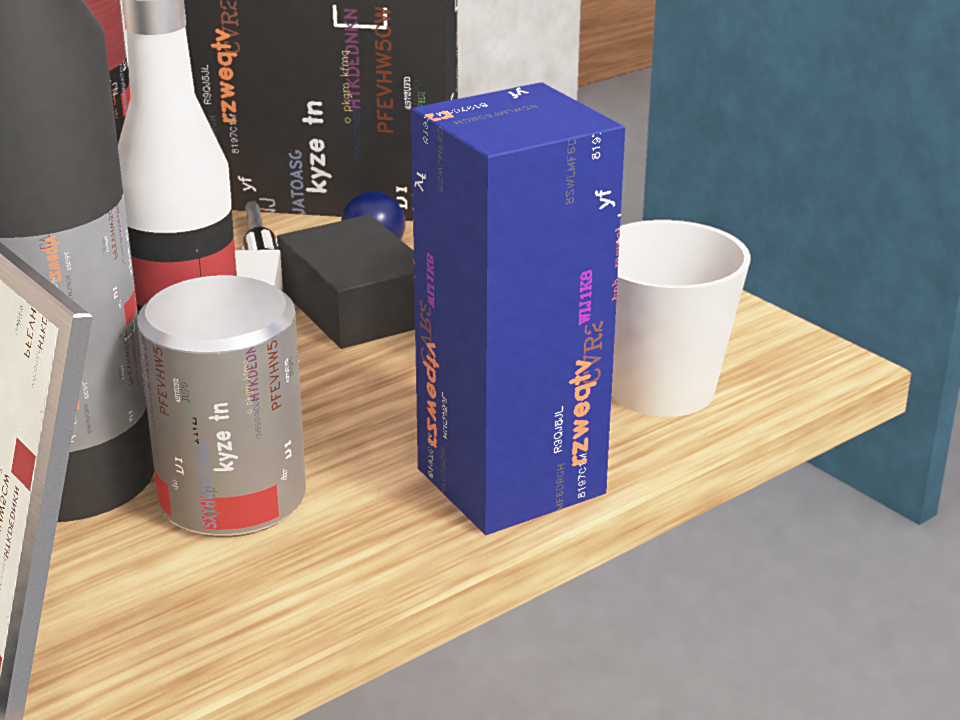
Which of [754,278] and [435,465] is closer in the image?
[435,465]

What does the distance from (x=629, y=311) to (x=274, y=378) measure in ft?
0.670

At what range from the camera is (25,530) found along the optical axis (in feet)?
1.981

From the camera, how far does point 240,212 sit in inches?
43.50

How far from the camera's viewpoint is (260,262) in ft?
3.146

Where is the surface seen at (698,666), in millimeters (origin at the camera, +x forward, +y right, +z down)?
(1958, 272, 382)

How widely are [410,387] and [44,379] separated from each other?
13.02 inches

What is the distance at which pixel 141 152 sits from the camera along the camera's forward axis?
2.588ft

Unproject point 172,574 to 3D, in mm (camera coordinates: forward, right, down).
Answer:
(741, -145, 101)

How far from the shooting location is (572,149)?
69.3 centimetres

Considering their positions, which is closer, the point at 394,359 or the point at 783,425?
the point at 783,425

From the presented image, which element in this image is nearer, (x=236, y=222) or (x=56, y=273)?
(x=56, y=273)

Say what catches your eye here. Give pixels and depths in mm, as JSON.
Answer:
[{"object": "box", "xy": [515, 299], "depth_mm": 713}, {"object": "can", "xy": [223, 404], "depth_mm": 726}]

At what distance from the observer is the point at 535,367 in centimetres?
73.7

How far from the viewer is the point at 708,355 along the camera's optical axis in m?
0.849

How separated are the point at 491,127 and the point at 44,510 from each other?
0.257 meters

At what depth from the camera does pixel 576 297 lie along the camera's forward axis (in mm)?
732

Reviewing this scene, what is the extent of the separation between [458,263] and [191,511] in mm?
179
